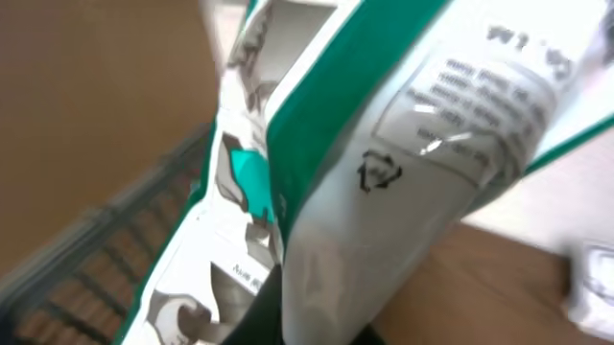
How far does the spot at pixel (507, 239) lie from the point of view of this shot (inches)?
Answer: 25.1
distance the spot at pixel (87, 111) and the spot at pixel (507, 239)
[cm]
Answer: 79.3
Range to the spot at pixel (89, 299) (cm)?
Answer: 35.1
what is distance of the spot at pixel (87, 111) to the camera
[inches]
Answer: 18.0
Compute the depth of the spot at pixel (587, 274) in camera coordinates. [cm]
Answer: 50.1
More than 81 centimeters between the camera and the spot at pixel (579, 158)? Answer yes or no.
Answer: no
